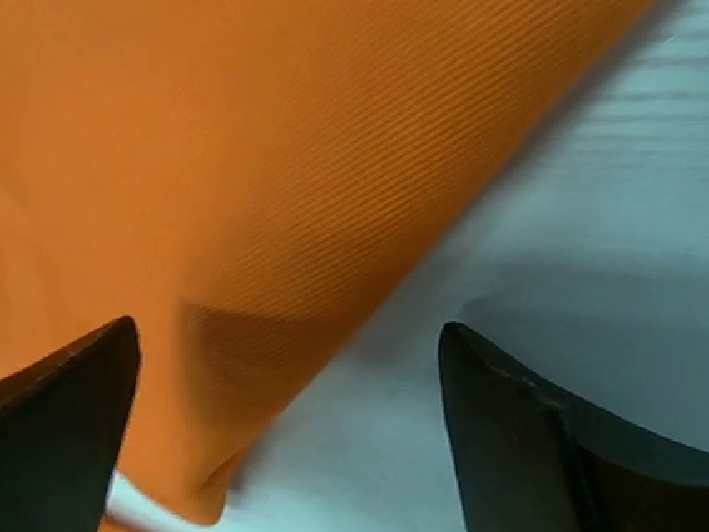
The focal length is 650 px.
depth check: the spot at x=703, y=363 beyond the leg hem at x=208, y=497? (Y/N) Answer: N
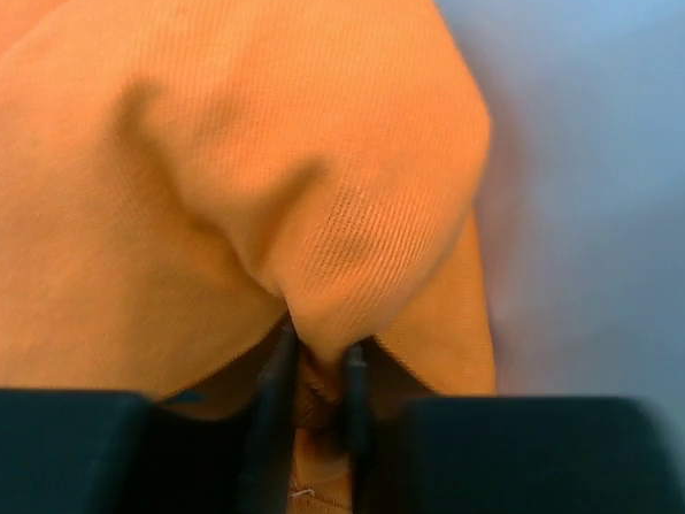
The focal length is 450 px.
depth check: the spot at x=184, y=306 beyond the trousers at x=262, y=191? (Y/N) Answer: Y
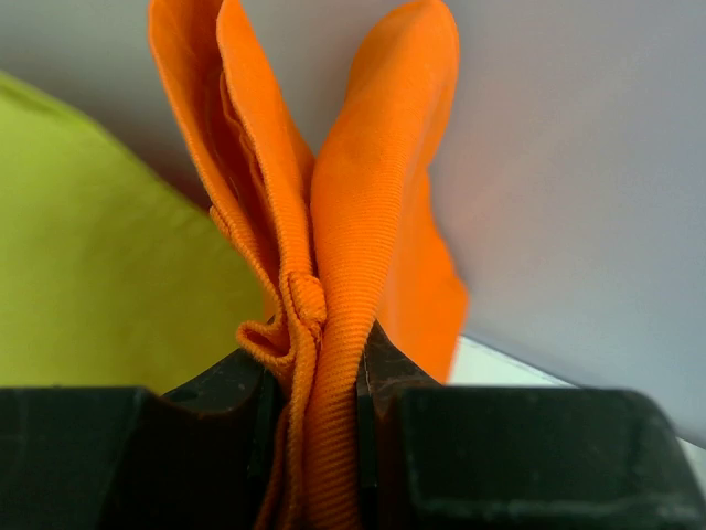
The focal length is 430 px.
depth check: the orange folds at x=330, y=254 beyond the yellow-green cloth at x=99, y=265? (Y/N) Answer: N
